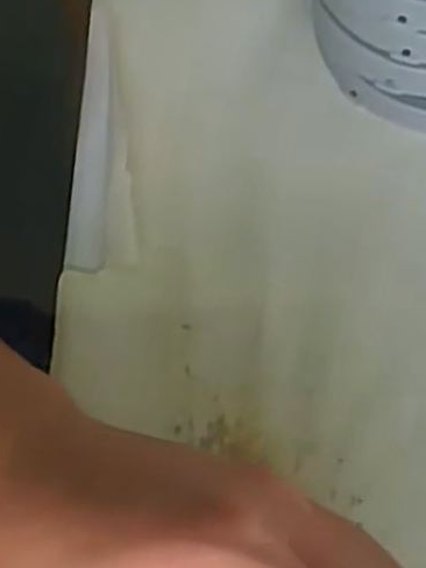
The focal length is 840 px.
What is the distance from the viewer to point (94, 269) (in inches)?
12.39

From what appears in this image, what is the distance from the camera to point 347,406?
0.294 metres

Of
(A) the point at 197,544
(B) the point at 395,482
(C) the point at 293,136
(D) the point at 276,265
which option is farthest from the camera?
(C) the point at 293,136

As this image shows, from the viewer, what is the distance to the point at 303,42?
347 millimetres

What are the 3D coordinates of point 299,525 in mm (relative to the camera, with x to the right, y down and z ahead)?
(21, 59, 202)

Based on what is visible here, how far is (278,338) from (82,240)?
8.2 cm

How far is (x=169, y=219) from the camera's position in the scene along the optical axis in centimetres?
32.7

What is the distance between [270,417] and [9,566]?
111mm

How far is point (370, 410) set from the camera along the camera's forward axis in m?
0.294

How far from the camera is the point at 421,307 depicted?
0.311 metres

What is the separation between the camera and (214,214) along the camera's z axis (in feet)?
1.075

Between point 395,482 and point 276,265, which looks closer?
point 395,482

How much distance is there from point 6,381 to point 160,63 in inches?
6.41

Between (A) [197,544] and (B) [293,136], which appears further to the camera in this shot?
(B) [293,136]

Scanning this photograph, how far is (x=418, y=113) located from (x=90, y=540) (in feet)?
0.715

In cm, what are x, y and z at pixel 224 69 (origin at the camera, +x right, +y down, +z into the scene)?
(0.5, -8.8, 35.5)

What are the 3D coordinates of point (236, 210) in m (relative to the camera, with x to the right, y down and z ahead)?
(0.009, -0.028, 0.330)

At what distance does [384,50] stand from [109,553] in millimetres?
211

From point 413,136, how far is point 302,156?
0.151 feet

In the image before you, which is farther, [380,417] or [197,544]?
[380,417]

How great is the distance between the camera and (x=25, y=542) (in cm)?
20.8

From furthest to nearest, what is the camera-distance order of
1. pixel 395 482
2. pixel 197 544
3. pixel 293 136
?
pixel 293 136 → pixel 395 482 → pixel 197 544

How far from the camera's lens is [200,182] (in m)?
0.336
